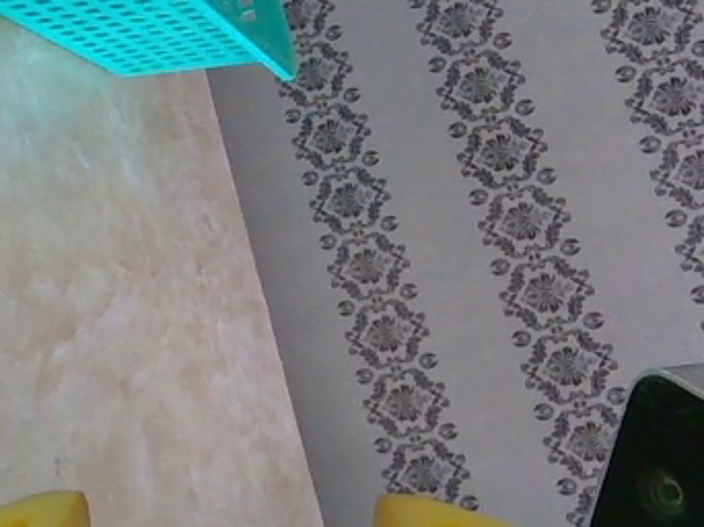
What distance separates the spot at pixel <464, 449> from the camera?
Approximately 68.7 cm

What distance separates the spot at pixel <132, 44> from the camera?
Approximately 42.4 cm

What distance separates the spot at pixel <233, 246> from the camera?
Approximately 60.9 cm

